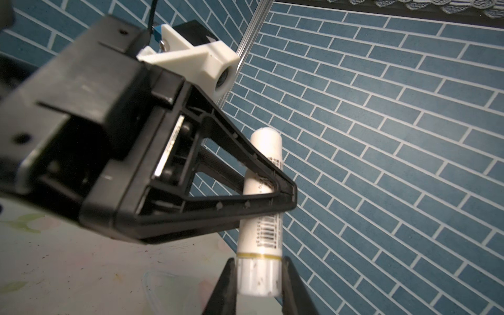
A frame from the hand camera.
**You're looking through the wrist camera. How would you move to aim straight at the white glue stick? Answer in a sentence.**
The in-plane displacement between the gripper axis and the white glue stick amounts to 0.3cm to the right and 1.5cm up.

